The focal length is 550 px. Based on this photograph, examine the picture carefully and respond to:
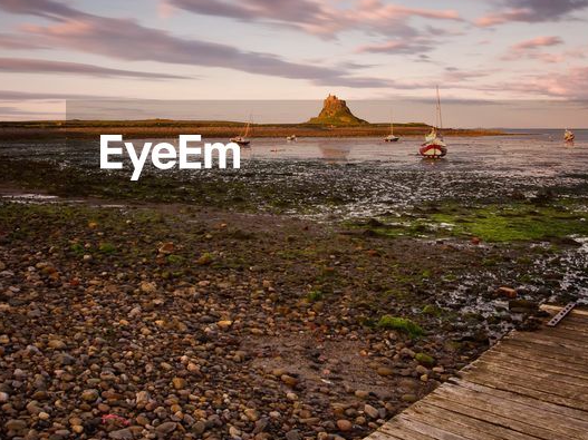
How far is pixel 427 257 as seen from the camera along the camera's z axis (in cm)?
1866

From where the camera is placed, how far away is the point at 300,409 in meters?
8.36

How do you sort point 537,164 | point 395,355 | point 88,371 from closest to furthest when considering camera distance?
1. point 88,371
2. point 395,355
3. point 537,164

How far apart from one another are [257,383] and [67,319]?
428cm

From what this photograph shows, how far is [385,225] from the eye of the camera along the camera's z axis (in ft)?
80.5

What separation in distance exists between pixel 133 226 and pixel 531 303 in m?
14.2

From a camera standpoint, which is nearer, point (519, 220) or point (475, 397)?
point (475, 397)

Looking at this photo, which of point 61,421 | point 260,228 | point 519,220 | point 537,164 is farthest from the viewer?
point 537,164

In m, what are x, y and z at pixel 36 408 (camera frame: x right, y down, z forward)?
(-3.44, 2.46, 7.58)

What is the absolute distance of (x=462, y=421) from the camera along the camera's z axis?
25.2 feet

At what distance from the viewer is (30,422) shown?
23.7 ft

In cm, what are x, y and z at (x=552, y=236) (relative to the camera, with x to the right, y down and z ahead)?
(1070, 58, 2346)

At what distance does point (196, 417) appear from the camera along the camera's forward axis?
309 inches

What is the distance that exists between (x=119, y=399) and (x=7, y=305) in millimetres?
4606

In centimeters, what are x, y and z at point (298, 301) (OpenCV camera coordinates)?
(7, 186, 1339)

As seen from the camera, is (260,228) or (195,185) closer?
(260,228)

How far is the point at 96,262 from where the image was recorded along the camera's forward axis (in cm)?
1539

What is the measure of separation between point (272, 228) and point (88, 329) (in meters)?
12.8

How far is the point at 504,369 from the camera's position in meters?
9.29

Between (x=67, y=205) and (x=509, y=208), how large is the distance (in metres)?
23.2

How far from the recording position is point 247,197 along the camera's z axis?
32.7m

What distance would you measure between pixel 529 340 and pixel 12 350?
29.4ft

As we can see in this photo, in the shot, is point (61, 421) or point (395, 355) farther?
point (395, 355)
